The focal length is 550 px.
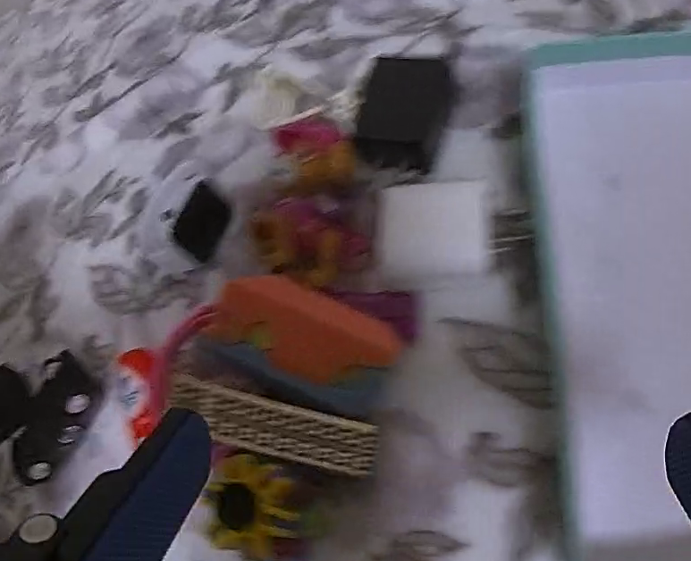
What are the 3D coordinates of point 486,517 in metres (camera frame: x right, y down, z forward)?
(0.048, 0.086, 0.180)

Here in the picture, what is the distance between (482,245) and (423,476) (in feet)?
0.29

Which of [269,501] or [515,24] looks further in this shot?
[515,24]

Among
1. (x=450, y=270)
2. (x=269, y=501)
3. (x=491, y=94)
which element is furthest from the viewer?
(x=491, y=94)

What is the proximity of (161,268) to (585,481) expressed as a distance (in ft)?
0.74

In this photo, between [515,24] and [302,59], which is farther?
[302,59]

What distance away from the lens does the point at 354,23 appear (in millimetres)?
322

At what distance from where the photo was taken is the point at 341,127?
251 millimetres

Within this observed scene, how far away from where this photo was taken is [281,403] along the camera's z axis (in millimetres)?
204

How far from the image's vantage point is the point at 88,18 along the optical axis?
48.5 centimetres

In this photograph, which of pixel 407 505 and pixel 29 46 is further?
pixel 29 46

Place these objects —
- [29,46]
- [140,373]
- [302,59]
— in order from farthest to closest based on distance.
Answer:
[29,46]
[302,59]
[140,373]

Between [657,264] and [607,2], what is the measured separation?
17.5 cm

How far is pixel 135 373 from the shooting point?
237mm

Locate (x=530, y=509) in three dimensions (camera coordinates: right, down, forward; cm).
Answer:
(6.3, 8.3, 17.6)

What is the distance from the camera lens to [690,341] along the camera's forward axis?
0.17 meters

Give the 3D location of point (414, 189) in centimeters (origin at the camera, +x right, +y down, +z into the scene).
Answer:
(2.8, -3.7, 21.9)

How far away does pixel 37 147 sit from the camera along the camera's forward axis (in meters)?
0.40

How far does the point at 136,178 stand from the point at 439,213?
0.21 m

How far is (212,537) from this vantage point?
174 millimetres

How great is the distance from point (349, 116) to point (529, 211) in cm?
9.5

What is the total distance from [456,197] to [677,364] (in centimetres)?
10.7

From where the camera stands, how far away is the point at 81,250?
31.6cm
